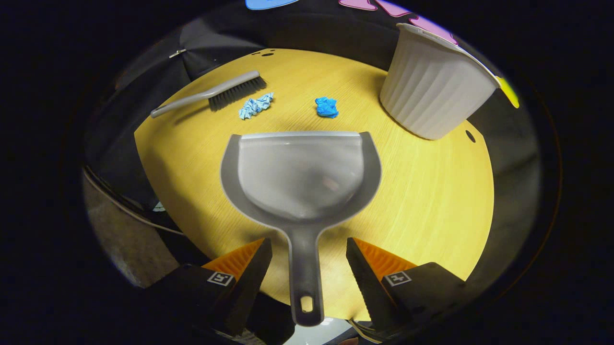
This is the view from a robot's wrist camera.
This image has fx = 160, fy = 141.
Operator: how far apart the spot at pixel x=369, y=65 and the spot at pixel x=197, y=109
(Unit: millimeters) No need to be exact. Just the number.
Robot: 538
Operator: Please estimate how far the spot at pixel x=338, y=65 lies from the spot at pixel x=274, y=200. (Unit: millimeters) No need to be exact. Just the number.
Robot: 460
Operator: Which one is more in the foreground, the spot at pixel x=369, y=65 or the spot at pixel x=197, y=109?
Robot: spot at pixel x=197, y=109
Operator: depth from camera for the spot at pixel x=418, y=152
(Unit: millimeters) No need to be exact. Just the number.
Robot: 225
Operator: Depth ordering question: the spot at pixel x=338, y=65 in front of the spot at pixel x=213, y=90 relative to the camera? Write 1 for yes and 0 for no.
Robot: 0
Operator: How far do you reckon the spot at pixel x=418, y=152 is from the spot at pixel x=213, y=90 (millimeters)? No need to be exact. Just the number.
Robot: 419
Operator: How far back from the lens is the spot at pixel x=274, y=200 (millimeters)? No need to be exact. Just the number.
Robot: 192
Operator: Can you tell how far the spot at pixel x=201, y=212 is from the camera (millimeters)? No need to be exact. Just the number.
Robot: 191
